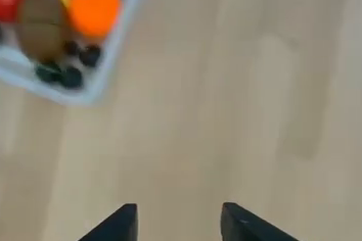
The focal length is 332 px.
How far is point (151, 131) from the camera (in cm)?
37.2
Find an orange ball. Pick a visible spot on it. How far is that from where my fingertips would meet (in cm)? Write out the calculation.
Where the fingertips would meet: pixel (181, 219), depth ≈ 11.0 cm
Orange ball: pixel (93, 7), depth ≈ 32.3 cm
Ahead = object depth − fingertip depth = 32.3 − 11.0 = 21.3 cm
Right of the fingertips ≈ -6.7 cm
Down from the fingertips ≈ -17.0 cm
Straight-line distance = √(ahead² + right² + down²) = √(21.3² + (-6.7)² + (-17.0)²) = 28.1 cm
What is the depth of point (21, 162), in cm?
36.9
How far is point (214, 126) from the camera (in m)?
0.374
